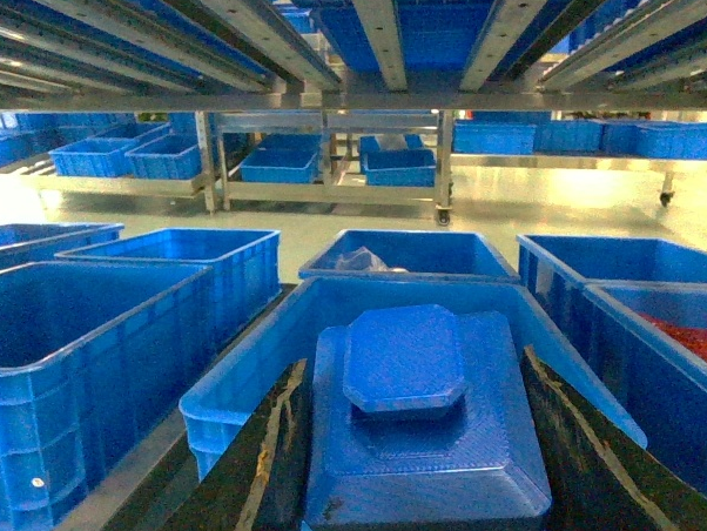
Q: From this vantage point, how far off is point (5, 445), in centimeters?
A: about 41.1 centimeters
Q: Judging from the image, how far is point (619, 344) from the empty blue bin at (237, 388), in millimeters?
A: about 458 millimeters
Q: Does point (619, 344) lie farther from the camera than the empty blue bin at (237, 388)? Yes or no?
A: yes
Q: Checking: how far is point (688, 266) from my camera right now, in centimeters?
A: about 95.5 centimeters
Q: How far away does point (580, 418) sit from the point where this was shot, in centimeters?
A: about 6.8 centimeters
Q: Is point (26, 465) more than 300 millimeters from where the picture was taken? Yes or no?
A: yes
